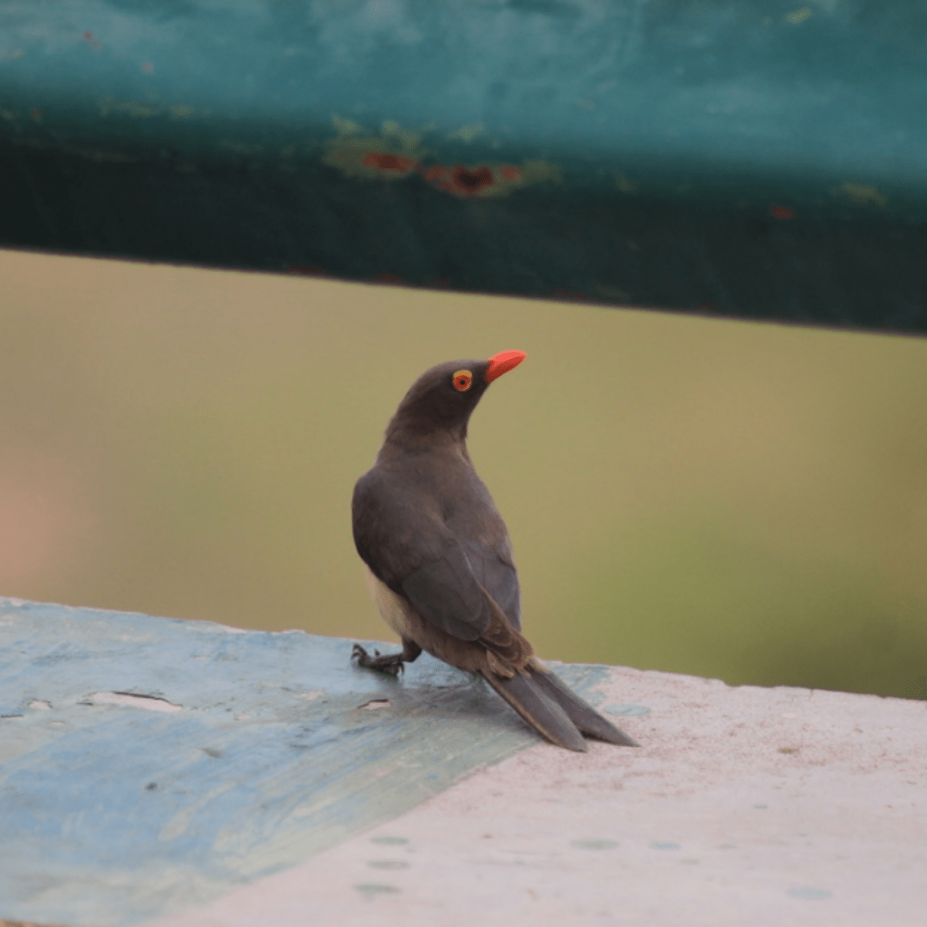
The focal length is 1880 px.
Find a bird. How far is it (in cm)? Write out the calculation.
Location: (454, 556)
Opposite edges: (402, 401), (557, 745)
Apparent size = sqrt((557 - 402)**2 + (745 - 401)**2) = 377 px
Actual size ~ 15.5 cm
Depth = focal length * actual size / apparent size = 1880 * 15.5 / 377 = 77.3 cm
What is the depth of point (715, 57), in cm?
38.4
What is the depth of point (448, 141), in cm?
38.6
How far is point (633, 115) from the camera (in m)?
0.38
